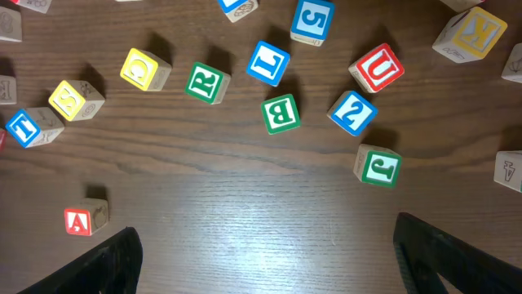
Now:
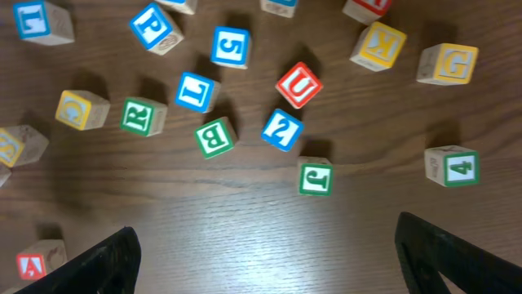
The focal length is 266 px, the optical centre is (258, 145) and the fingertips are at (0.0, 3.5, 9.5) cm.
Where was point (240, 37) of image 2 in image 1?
[324, 10]
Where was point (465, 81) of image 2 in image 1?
out of view
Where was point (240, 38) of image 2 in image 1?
[324, 11]
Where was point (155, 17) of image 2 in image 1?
out of view
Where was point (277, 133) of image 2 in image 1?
[348, 116]
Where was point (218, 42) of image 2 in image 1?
[301, 13]
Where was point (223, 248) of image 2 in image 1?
[267, 229]
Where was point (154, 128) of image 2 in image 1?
[218, 97]
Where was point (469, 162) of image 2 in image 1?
out of view
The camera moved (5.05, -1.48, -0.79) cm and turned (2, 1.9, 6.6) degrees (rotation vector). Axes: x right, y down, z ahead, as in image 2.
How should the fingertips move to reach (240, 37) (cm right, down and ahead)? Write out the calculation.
In image 1: (324, 10)
Lens distortion: small
Corrected for the turn = (324, 10) rotated by (-2, -1.9, -6.6) degrees = (299, 16)
Disparity in x = 299 - 240 = 59 px
Pixels from centre = 299 - 258 = 41 px
Depth = (focal length · move right - pixels from centre · move ahead) / disparity = (266 · 5.05 - 41 · (-0.79)) / 59 = (1343.3 - (-32.39)) / 59 = 1375.69 / 59 = 23.3 cm
Right of the camera = (x - centre x) · depth / focal length = (240 - 258) · 23.3 / 266 = -1.6 cm
Down from the camera = (y - centre y) · depth / focal length = (37 - 145) · 23.3 / 266 = -9.5 cm
Offset = (right, down, depth) - fingertips = (-1.6, -9.5, 23.3) - (0.0, 3.5, 9.5) = (-1.6, -13.0, 13.8) cm
Is that point where the fingertips would close? no
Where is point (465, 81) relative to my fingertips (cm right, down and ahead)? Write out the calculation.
In image 1: out of view, so can't triangulate
Estimated depth ≈ 22.4 cm
Right of the camera ≈ 17.7 cm
Down from the camera ≈ -5.5 cm
Offset = (right, down, depth) - fingertips = (17.7, -5.5, 22.4) - (0.0, 3.5, 9.5) = (17.7, -9.0, 12.9) cm
Is that point where the fingertips would close? no
